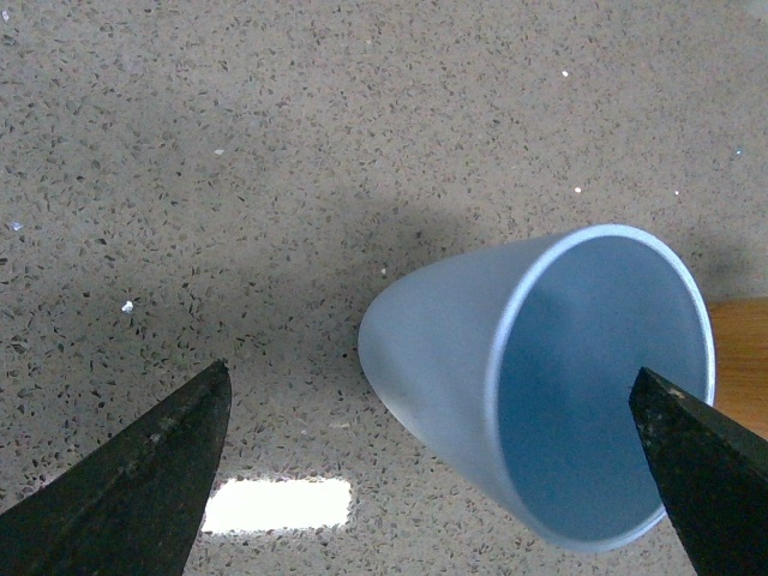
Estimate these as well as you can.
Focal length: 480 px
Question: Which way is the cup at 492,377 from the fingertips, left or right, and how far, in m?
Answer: 0.011 meters to the right

